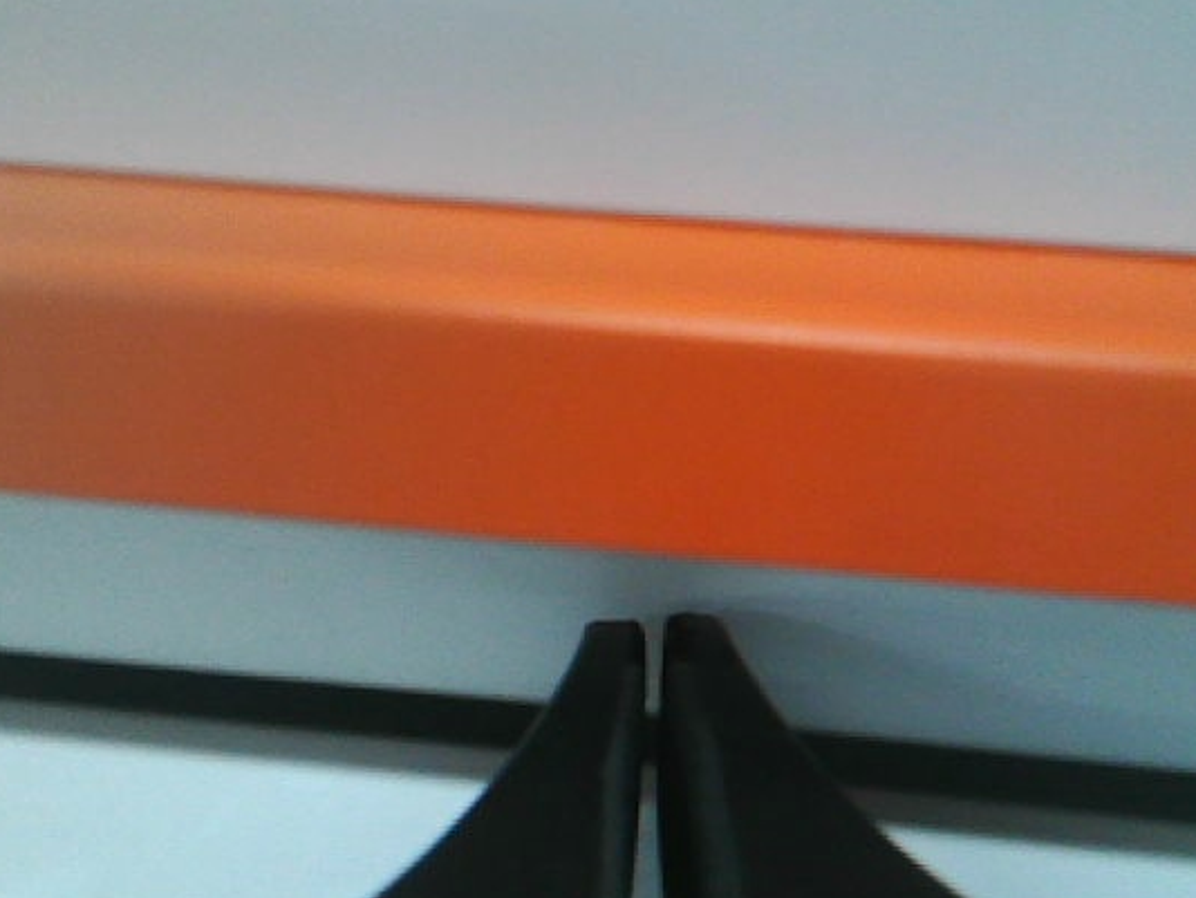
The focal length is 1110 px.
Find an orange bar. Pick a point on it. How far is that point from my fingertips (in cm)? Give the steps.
Where the fingertips would meet: pixel (653, 704), depth ≈ 12.0 cm
Orange bar: pixel (908, 406), depth ≈ 9.6 cm
Ahead = object depth - fingertip depth = 9.6 - 12.0 = -2.4 cm
Right of the fingertips ≈ 2.2 cm
Down from the fingertips ≈ -3.2 cm
Total distance = sqrt(ahead^2 + right^2 + down^2) = sqrt((-2.4)^2 + 2.2^2 + (-3.2)^2) = 4.6 cm
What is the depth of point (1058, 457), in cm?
9.4
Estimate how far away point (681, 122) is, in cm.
10.4
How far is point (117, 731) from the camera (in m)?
0.139
